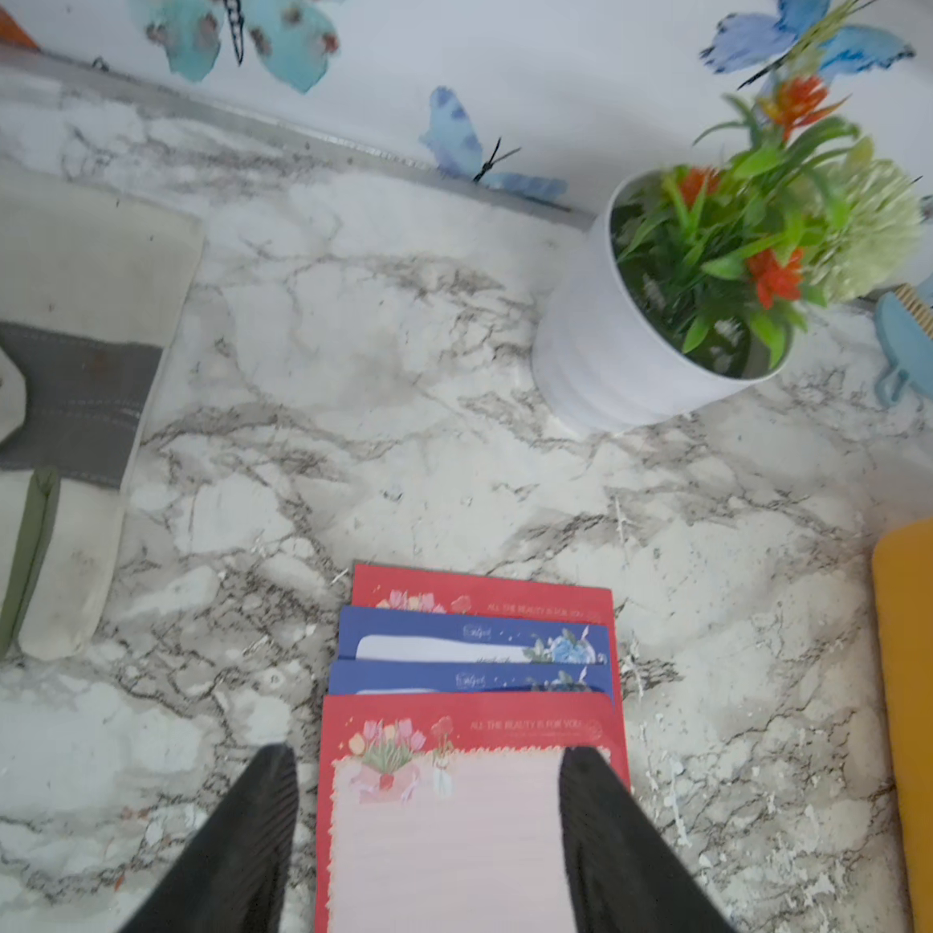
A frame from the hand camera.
Q1. fingers to the potted plant at pixel (x=730, y=246) how far
[cm]
A1. 24.1 centimeters

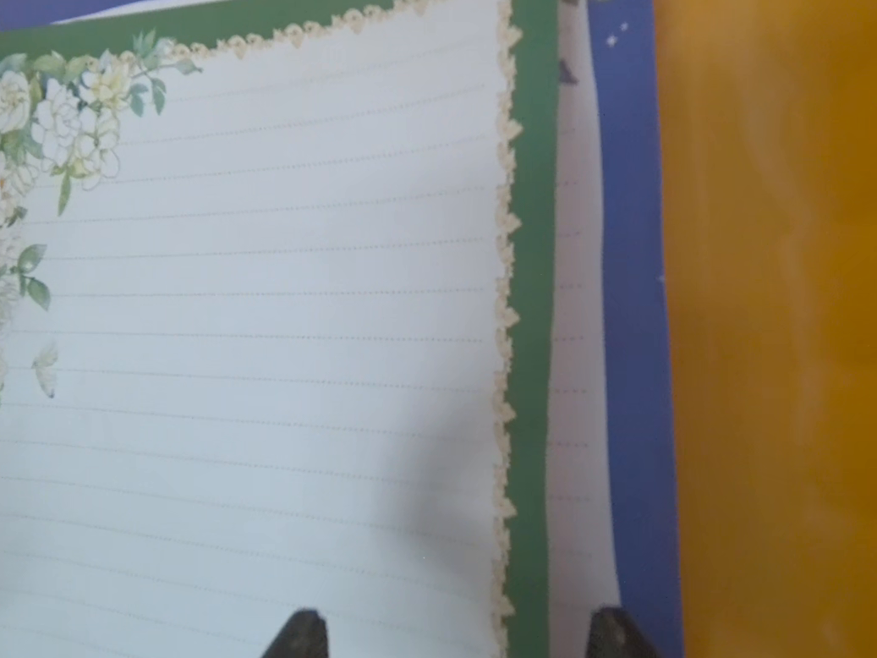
Q2. fingers to the green-bordered lined sheet at pixel (x=241, y=346) how far
[cm]
A2. 7.2 centimeters

